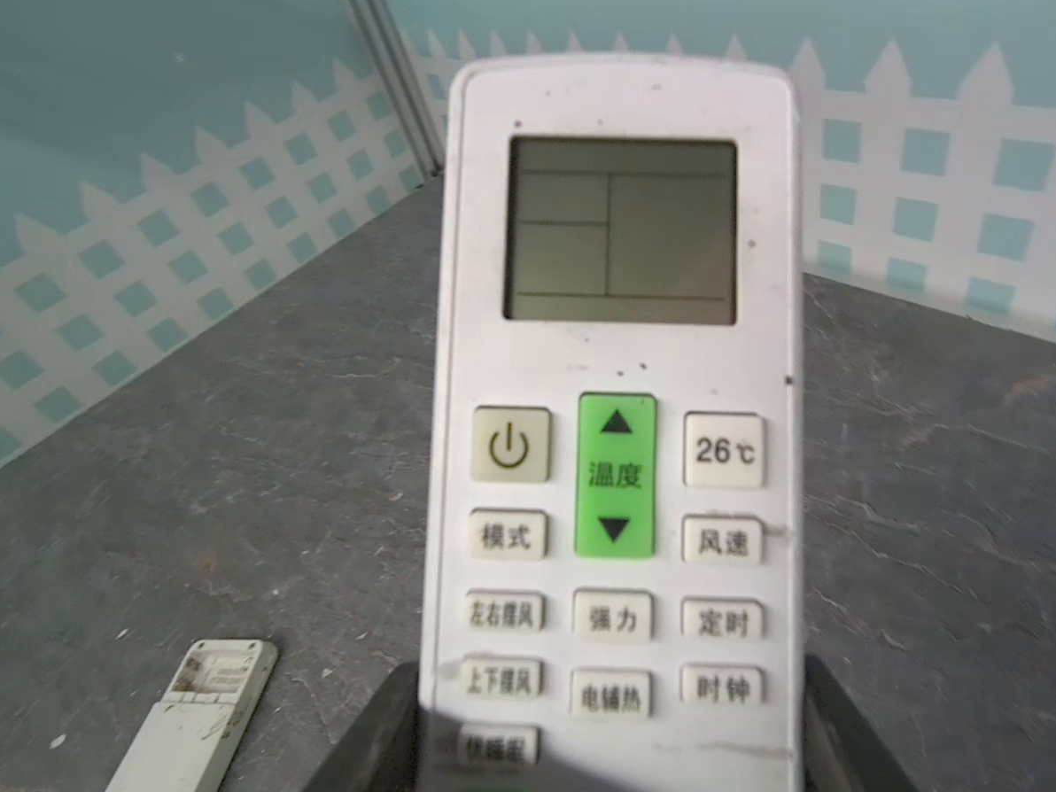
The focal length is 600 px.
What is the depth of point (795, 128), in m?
0.092
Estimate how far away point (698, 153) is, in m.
0.090
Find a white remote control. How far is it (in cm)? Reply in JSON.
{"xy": [608, 780], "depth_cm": 8.1}
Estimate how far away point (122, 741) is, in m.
0.341
